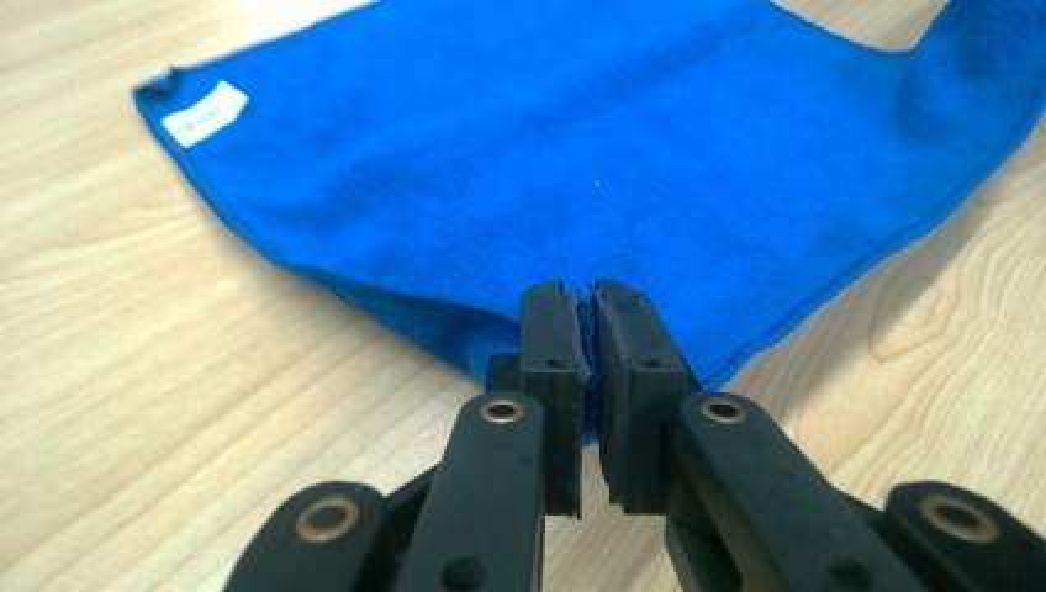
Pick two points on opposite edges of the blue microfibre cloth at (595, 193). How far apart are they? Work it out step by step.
Physical size ~ 29.8 cm
Opposite edges: (201, 193), (968, 193)
Size in the image = 968 - 201 = 767 px
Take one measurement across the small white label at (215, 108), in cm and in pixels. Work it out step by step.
Physical size ~ 3.4 cm
Opposite edges: (173, 135), (240, 93)
Size in the image = sqrt((240 - 173)**2 + (135 - 93)**2) = 79 px
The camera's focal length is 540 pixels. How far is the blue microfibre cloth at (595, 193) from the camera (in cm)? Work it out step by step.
Distance from the camera = focal length * physical size / size in the image = 540 * 29.8 / 767 = 21.0 cm
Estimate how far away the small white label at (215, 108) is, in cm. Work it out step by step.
Distance from the camera = focal length * physical size / size in the image = 540 * 3.4 / 79 = 23.2 cm
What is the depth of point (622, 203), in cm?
20.4
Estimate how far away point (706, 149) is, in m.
0.22
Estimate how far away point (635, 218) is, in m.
0.20
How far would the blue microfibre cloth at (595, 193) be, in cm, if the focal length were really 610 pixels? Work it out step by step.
Distance from the camera = focal length * physical size / size in the image = 610 * 29.8 / 767 = 23.7 cm
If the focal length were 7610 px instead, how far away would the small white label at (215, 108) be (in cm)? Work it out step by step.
Distance from the camera = focal length * physical size / size in the image = 7610 * 3.4 / 79 = 327.5 cm
